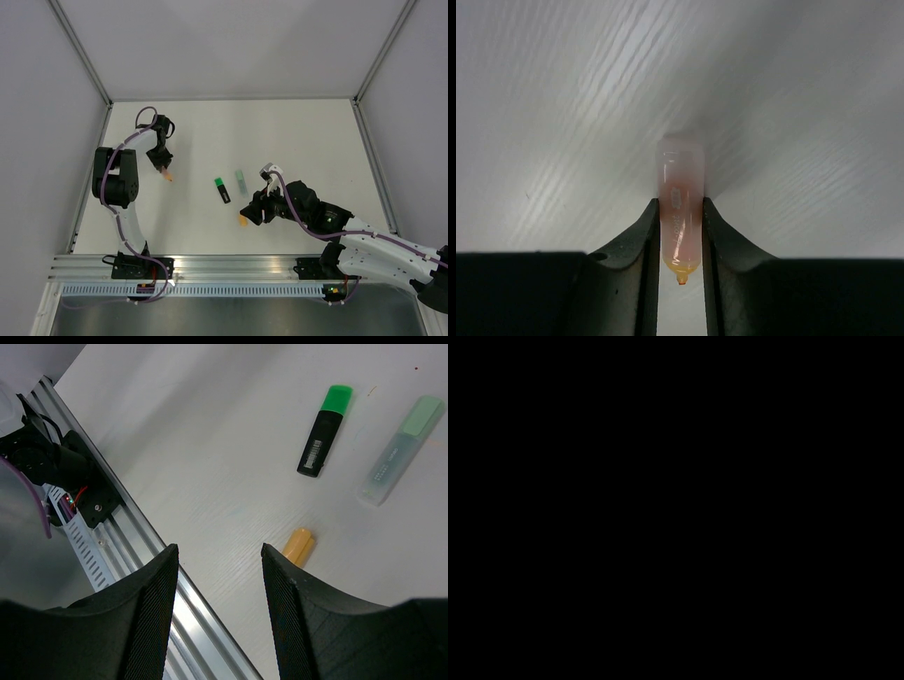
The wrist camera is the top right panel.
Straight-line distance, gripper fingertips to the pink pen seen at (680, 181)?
approximately 16 mm

